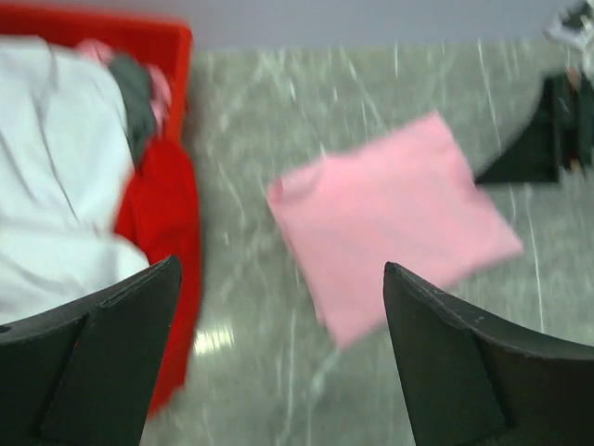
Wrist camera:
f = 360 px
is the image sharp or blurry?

blurry

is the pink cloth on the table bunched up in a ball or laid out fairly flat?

laid out fairly flat

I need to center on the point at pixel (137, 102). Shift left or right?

left

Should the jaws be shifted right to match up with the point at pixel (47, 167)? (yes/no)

no

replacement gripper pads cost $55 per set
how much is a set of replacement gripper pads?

$55

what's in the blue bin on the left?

the bin is red, with cloths in it

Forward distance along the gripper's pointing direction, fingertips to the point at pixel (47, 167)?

around 15.6 cm

